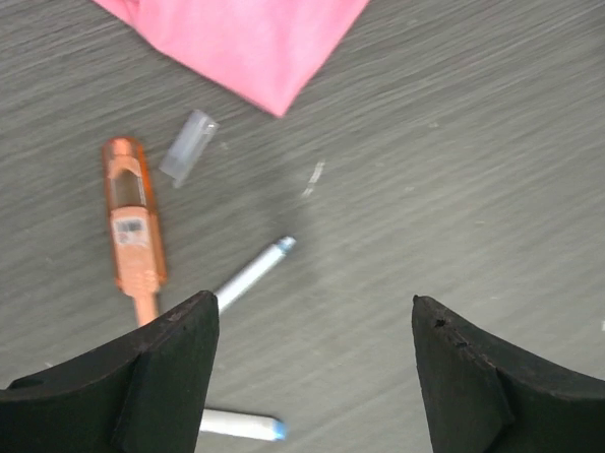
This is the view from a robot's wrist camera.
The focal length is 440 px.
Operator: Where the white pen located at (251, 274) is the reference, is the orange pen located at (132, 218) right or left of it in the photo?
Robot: left
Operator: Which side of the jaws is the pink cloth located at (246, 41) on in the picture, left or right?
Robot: left
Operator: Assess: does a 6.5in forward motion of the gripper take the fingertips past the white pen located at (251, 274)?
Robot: yes
